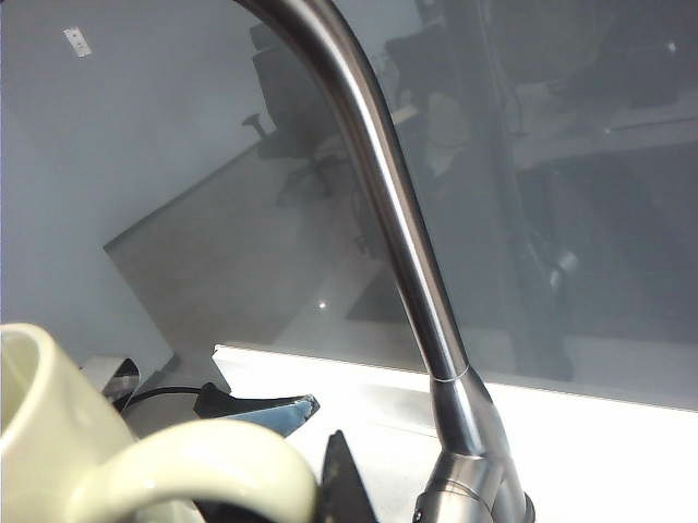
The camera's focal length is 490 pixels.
- please estimate depth for the surface at (255, 109)
A. 11.0 cm B. 35.5 cm C. 19.8 cm D. 63.6 cm
- B.
- please estimate depth for the surface at (160, 106)
A. 66.6 cm B. 40.1 cm C. 110.6 cm D. 24.1 cm
- B.
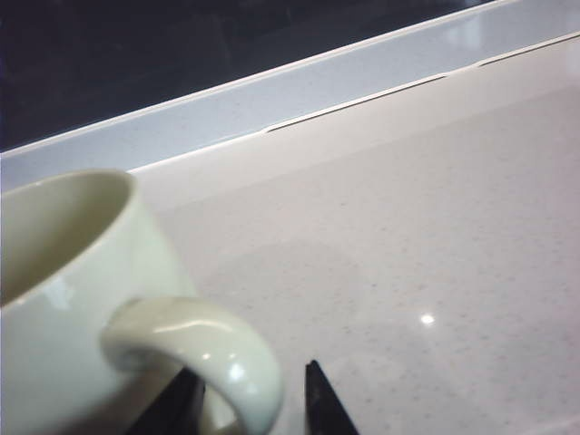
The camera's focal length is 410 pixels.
- please estimate depth for the loop handle at (201, 344)
A. 12.1 cm B. 8.4 cm
- B.
- please estimate depth for the surface at (110, 264)
A. 19.4 cm B. 10.1 cm C. 5.3 cm
- B.
